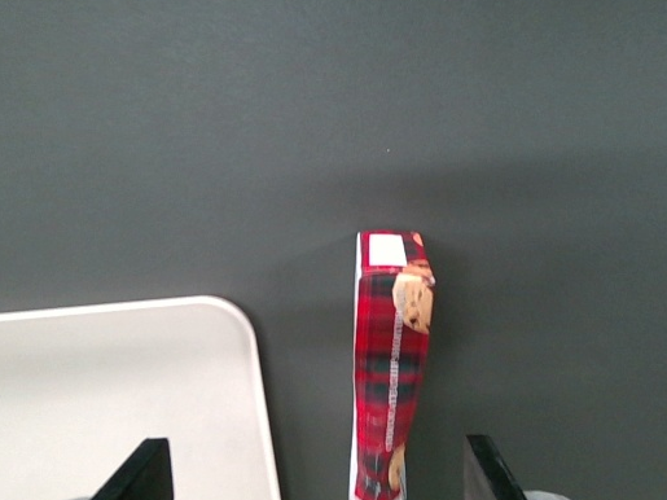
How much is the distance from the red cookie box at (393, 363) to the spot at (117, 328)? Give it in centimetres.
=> 19 centimeters.
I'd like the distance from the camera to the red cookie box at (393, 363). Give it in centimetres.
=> 27 centimeters.
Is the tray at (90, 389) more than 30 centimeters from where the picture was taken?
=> Yep.
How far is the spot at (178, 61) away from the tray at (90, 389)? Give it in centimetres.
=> 23 centimeters.
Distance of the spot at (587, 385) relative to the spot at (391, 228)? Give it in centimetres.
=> 19 centimeters.
